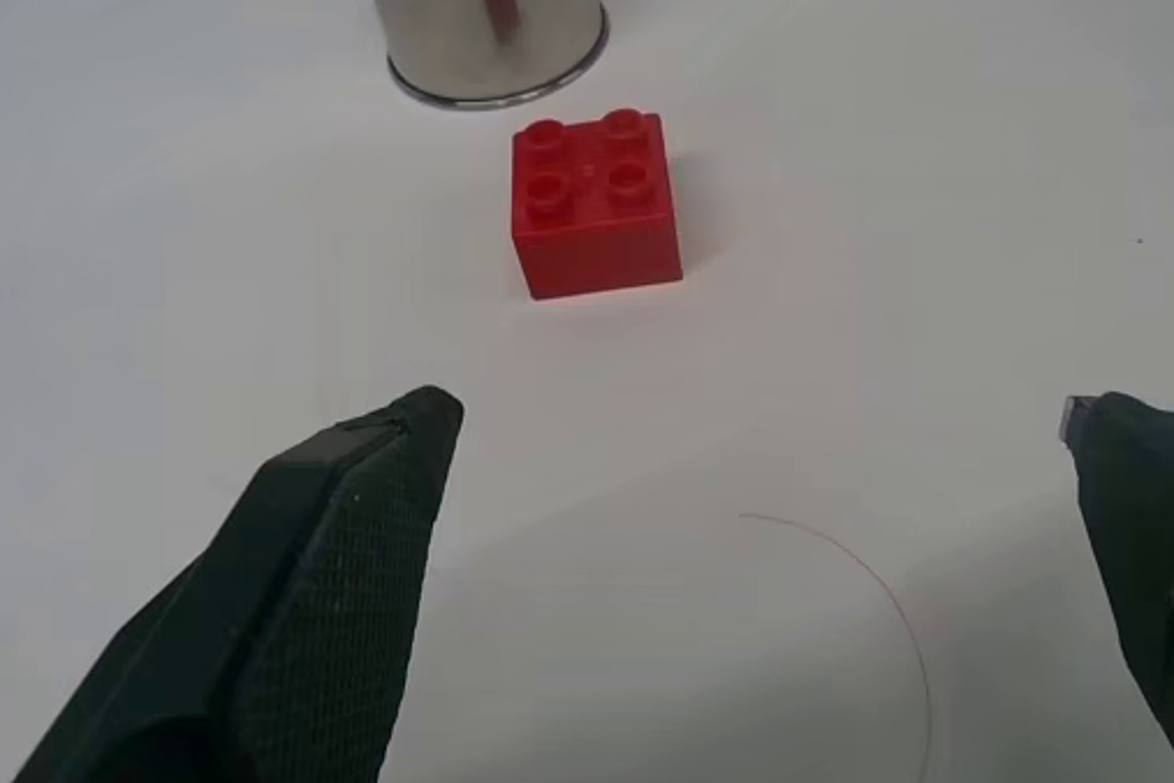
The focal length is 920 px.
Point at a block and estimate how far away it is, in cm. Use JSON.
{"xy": [593, 202], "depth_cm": 17.4}
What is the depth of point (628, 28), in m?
0.242
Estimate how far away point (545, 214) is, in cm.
17.1
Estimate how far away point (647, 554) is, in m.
0.146
